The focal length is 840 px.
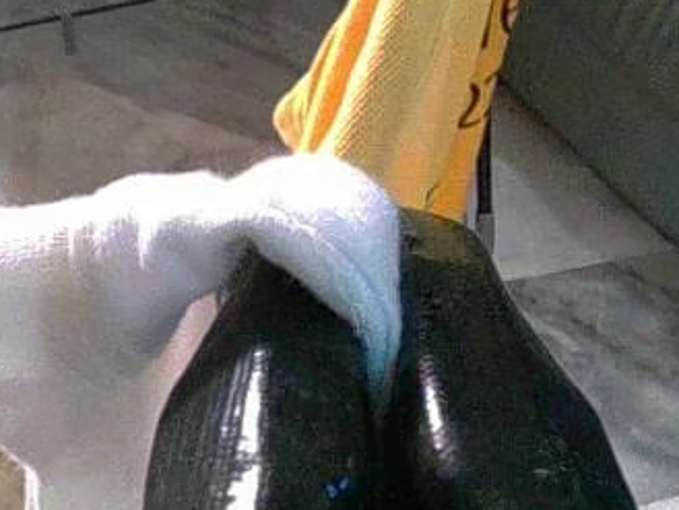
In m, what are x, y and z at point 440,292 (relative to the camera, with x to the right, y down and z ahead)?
(0.008, 0.003, 0.071)

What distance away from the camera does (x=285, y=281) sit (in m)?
0.067

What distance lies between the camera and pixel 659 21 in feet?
3.000

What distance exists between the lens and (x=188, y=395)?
63 mm

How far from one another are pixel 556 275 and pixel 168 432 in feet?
3.393

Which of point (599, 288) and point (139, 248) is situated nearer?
point (139, 248)

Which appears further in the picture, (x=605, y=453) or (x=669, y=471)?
(x=669, y=471)

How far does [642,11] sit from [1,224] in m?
0.959

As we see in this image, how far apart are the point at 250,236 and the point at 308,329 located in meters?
0.010

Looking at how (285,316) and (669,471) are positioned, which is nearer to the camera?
(285,316)

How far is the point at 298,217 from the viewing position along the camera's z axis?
65 mm

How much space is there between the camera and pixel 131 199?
8.3 centimetres

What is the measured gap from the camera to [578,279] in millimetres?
1059

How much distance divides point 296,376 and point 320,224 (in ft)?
0.040

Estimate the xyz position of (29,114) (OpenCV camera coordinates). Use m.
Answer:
(-0.413, -0.187, 1.083)

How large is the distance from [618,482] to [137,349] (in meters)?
0.047

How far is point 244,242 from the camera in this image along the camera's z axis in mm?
70

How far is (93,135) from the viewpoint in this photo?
1077 mm

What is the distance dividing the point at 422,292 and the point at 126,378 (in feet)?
0.119

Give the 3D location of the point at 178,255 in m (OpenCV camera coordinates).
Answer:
(-0.015, 0.000, 0.075)

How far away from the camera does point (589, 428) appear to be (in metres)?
0.065
